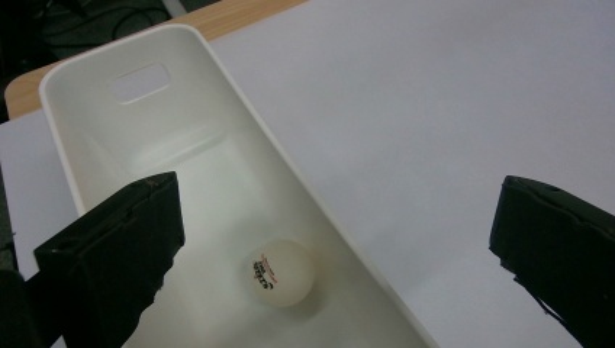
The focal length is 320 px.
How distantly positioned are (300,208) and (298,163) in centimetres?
8.0

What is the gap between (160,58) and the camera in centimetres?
22.0

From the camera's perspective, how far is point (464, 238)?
0.741 ft

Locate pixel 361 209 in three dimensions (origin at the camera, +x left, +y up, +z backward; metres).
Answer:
(-0.041, -0.027, -0.239)

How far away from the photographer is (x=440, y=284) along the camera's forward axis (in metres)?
0.21

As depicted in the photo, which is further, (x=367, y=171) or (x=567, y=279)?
(x=367, y=171)

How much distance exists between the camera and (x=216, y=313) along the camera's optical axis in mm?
206

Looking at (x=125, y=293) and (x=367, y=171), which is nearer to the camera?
(x=125, y=293)

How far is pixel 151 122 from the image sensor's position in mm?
250

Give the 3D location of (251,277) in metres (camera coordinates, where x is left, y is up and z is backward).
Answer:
(0.037, -0.069, -0.210)

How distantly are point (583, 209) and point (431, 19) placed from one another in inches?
13.87

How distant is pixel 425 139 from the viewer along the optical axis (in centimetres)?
27.1

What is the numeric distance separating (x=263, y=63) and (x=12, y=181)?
24.4 cm

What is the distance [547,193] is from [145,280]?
9.3 centimetres

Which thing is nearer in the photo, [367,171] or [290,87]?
[367,171]

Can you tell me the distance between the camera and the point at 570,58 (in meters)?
0.32

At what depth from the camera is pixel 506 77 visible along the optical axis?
1.005ft
